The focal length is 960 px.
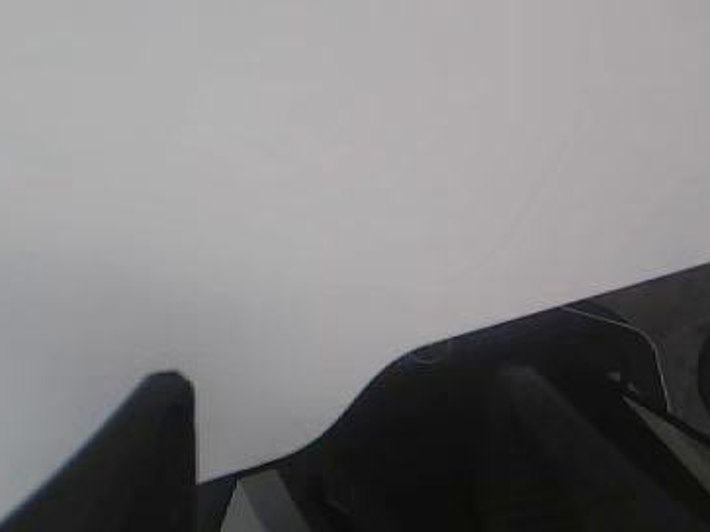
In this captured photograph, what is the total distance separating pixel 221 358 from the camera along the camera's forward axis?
351 millimetres

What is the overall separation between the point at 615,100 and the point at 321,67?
0.392ft

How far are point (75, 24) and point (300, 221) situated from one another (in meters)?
0.11

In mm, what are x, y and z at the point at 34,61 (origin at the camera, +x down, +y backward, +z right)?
(-71, -330, -112)

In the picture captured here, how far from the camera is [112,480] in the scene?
9.2 cm

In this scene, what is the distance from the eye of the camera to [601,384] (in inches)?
36.90

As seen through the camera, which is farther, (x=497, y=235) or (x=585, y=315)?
(x=585, y=315)

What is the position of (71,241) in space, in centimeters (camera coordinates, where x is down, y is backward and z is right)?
(-0.9, -33.6, -10.0)

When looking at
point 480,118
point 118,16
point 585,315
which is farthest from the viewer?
point 585,315

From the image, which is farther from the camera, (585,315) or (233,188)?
(585,315)

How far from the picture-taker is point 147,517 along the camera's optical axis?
96 mm

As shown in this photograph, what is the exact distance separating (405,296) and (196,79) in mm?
113

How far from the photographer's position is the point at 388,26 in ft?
1.18

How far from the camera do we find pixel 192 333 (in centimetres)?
34.8

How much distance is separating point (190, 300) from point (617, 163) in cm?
17.6

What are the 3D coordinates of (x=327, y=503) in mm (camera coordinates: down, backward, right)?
(202, -846, -24)

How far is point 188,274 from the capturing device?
34.6 centimetres

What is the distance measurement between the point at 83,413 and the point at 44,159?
90mm

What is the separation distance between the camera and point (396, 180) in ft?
1.19

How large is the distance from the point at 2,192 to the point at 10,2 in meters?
0.07

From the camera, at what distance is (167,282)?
0.34 metres

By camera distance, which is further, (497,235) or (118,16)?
(497,235)

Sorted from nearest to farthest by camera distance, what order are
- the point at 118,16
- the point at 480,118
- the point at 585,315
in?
the point at 118,16 → the point at 480,118 → the point at 585,315
